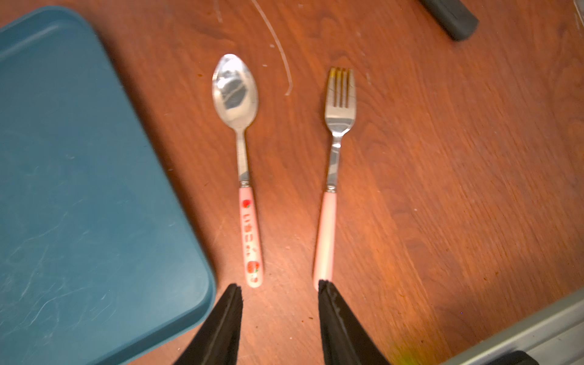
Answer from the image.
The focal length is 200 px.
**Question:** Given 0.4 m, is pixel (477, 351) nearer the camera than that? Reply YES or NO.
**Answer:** YES

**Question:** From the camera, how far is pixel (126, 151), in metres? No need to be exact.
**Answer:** 0.18 m.

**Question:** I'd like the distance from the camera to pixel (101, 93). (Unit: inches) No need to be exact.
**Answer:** Pixel (101, 93) sits about 7 in away.

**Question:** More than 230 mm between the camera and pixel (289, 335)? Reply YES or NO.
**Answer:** NO

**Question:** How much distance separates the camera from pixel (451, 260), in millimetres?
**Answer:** I'd say 187 mm.

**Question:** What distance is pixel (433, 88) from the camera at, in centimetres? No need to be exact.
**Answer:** Pixel (433, 88) sits about 18 cm away.

